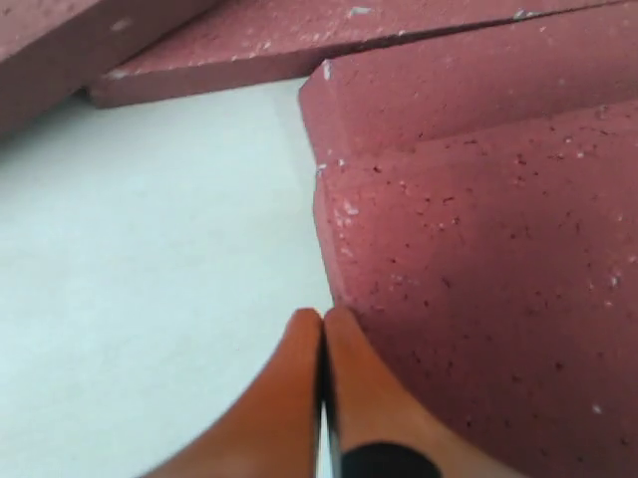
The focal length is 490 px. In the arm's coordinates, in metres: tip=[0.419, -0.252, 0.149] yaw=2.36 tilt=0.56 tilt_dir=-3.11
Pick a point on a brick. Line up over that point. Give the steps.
Brick: pixel (56, 44)
Where the gripper would land: (206, 285)
Error right in the image ≈ -0.065 m
Error up in the image ≈ 0.091 m
Image right, in the arm's axes = (cos(yaw), sin(yaw)) = (cos(2.36), sin(2.36)) = (-0.710, 0.704)
Image up, in the arm's axes = (-sin(yaw), cos(yaw)) = (-0.704, -0.710)
Move = error right × image right + error up × image up = -0.065 × (-0.710, 0.704) + 0.091 × (-0.704, -0.710) = (-0.018, -0.110) m
Target = tip + move = (0.419, -0.252) + (-0.018, -0.110) = (0.401, -0.362) m
Distance to move = √((-0.018)² + (-0.110)²) = 0.111 m
Already lined up (within 0.02 m)? 0.111 ≥ 0.02, so no
